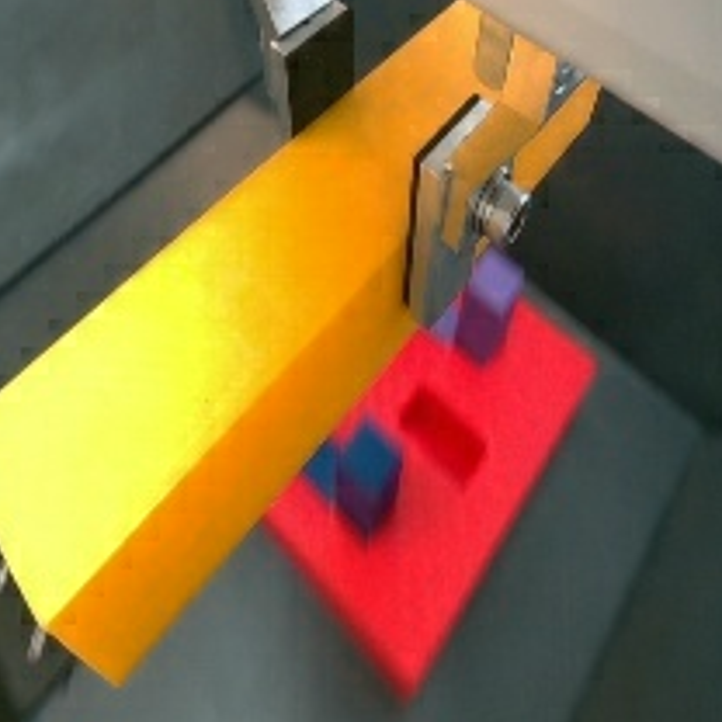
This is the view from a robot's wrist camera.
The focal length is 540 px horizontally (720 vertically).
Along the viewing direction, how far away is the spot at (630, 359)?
478 millimetres or so.
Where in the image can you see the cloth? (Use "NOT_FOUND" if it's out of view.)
NOT_FOUND
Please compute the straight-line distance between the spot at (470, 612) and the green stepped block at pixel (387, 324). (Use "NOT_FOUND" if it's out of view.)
NOT_FOUND
